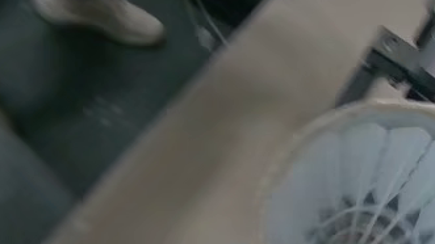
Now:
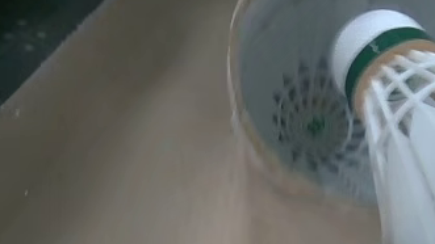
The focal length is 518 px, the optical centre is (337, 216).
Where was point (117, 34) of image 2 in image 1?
[175, 155]
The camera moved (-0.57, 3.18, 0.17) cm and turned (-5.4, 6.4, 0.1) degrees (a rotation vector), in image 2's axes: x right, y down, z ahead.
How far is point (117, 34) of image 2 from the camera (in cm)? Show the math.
Match in image 1: (175, 155)
Lens distortion: small
Corrected for the turn = (175, 155) rotated by (5.4, -6.4, -0.1) degrees = (105, 101)
Shift in y = 101 - 34 = 67 px
Pixels from centre = 101 - 216 = -115 px
Depth = (focal length × move down - pixels from centre × move ahead) / shift = (518 × 3.18 - (-115) × 0.17) / 67 = (1647.24 - (-19.55)) / 67 = 1666.79 / 67 = 24.9 cm
